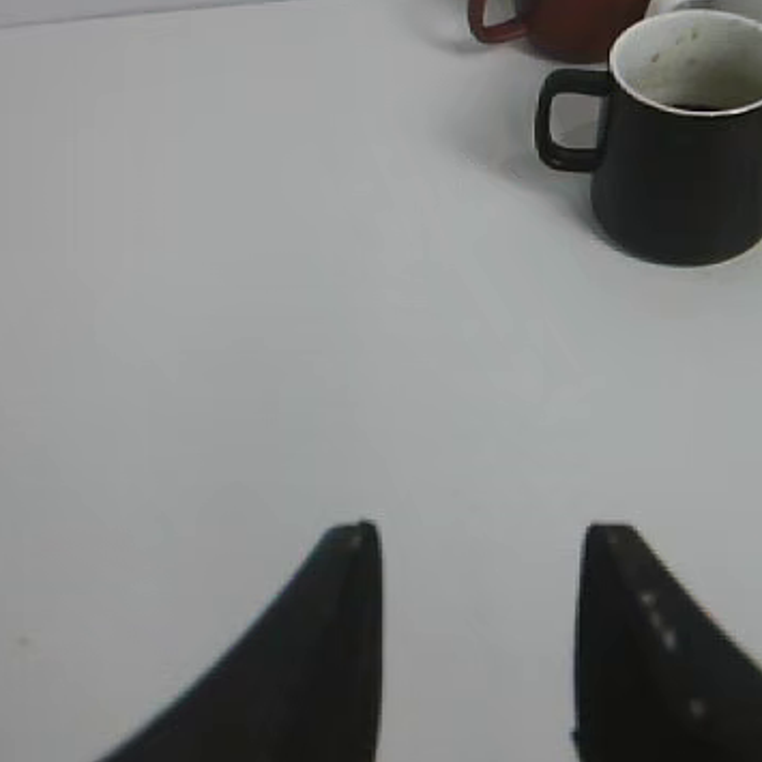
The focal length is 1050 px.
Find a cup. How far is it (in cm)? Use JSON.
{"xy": [683, 162], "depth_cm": 45.5}
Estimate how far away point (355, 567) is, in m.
0.104
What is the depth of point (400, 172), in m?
0.554
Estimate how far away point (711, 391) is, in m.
0.442
